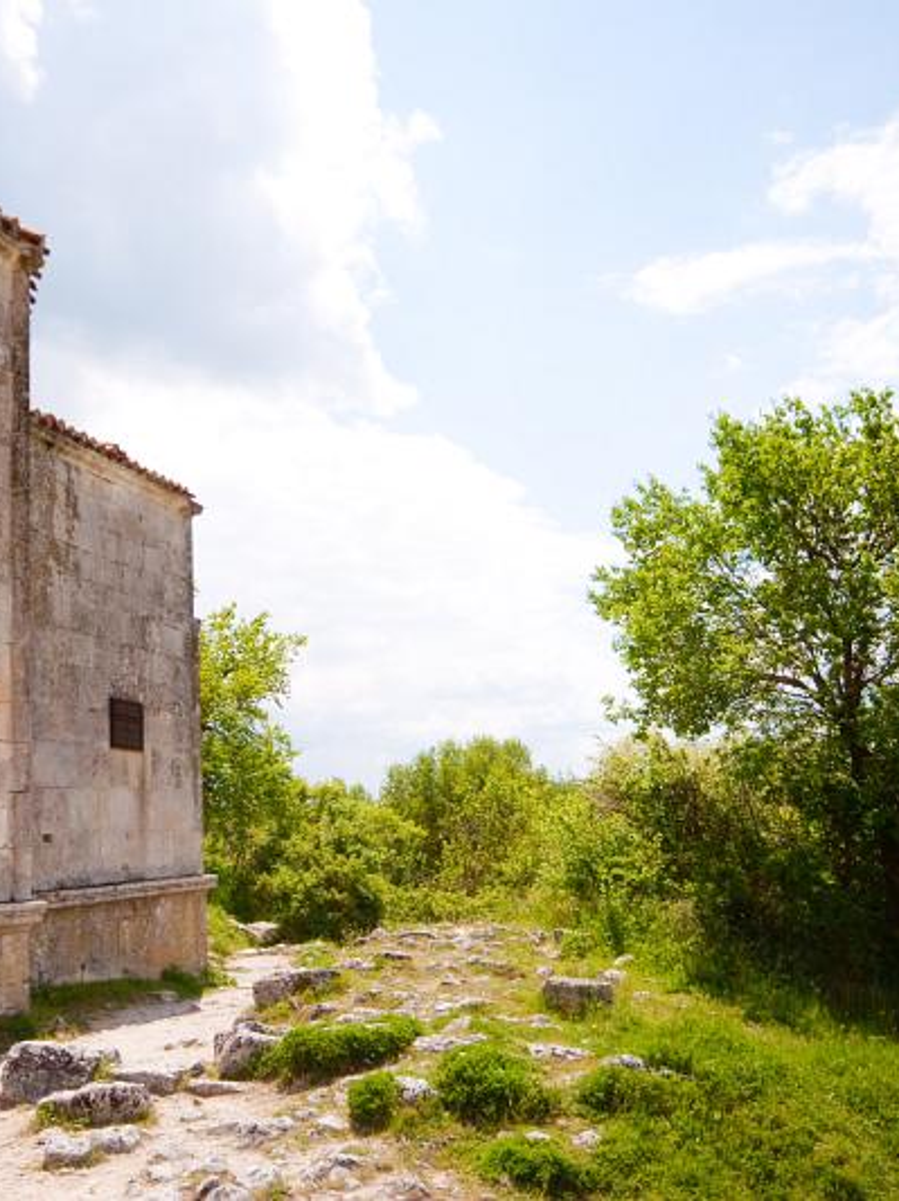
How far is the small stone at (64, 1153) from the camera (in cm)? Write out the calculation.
Endpoints: (38, 1150), (97, 1150)
True size ≈ 34.8 cm
Apparent size = 97 − 38 = 59 px
Focal length ≈ 1100 px
Distance = focal length × true size / apparent size = 1100 × 34.8 / 59 = 648.8 cm
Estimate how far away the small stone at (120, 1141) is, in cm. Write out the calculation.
Endpoints: (94, 1143), (143, 1137)
True size ≈ 30.4 cm
Apparent size = √((143 − 94)² + (1143 − 1137)²) = 49 px
Distance = focal length × true size / apparent size = 1100 × 30.4 / 49 = 682.4 cm
